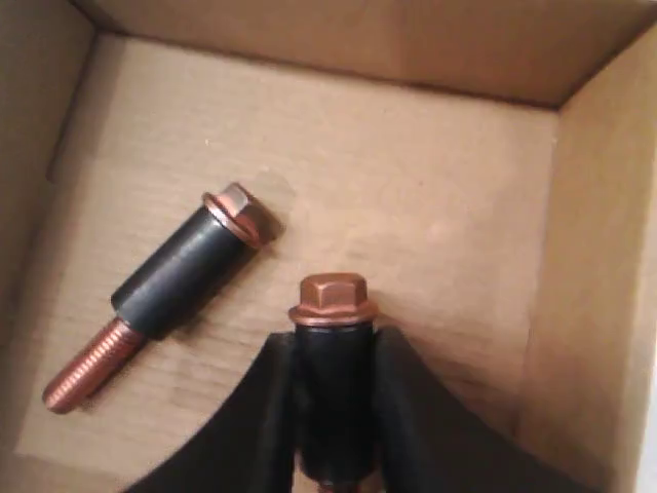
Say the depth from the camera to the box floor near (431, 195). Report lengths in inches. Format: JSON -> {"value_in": 5.6}
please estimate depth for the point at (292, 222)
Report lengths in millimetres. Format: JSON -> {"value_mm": 142}
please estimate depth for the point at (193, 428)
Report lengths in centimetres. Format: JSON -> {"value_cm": 13.3}
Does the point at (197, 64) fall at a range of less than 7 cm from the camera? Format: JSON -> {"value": false}
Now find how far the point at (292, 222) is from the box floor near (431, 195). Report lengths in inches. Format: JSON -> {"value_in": 1.6}
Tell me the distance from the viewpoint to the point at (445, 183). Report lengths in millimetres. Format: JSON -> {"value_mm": 142}
